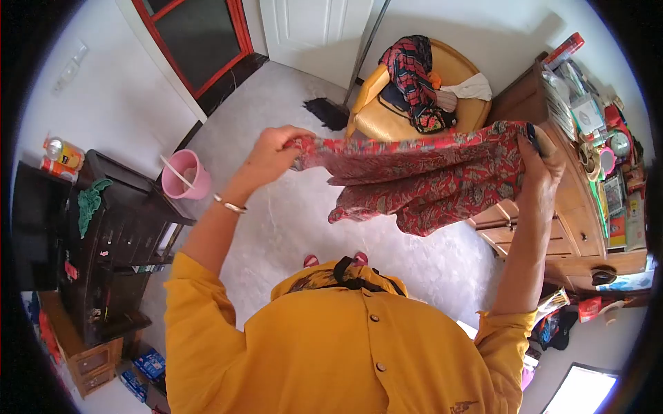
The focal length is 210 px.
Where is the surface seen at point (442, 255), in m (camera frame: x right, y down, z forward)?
(0.733, 0.320, 1.342)

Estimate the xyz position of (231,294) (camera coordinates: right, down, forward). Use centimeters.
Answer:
(-64.2, 51.0, 109.7)

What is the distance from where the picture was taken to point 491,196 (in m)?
0.235

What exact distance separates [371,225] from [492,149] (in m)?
1.135

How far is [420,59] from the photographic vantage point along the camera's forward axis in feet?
2.679

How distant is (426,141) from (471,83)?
985 mm

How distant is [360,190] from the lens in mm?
572

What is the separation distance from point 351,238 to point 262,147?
1.072 meters

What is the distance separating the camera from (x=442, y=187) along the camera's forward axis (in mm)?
298

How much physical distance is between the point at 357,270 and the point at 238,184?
0.287 m

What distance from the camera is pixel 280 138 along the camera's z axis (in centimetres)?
28.9

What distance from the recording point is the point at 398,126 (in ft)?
3.323

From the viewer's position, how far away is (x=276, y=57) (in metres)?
1.316

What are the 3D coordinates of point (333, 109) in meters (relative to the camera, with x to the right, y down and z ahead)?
(-0.035, -0.711, 1.393)

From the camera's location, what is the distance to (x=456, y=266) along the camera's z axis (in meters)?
1.329

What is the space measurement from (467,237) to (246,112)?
1.814 metres

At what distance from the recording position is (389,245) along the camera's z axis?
1.313 meters
